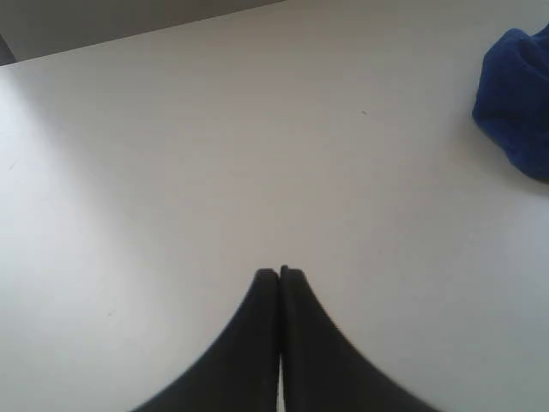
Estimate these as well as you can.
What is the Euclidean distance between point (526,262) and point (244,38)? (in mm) 479 millimeters
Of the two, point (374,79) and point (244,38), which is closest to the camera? Point (374,79)
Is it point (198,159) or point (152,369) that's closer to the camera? Point (152,369)
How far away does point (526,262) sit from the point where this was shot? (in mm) 250 millimeters
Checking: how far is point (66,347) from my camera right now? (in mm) 265 millimeters
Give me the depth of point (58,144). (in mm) 461 millimeters
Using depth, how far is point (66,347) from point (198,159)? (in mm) 191 millimeters
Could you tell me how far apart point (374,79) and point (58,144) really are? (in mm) 347 millimeters
